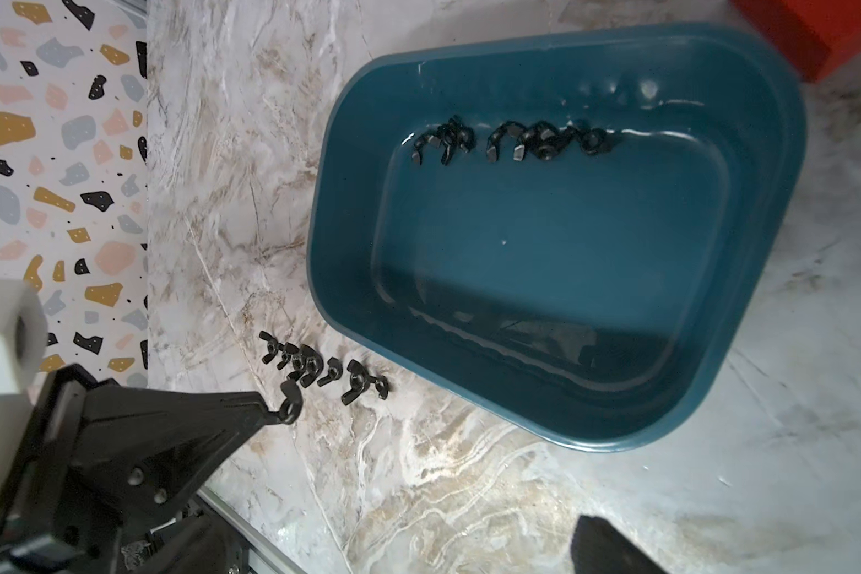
TCP correction for the red block (centimetres; count right and down as positive): (+16, -12)
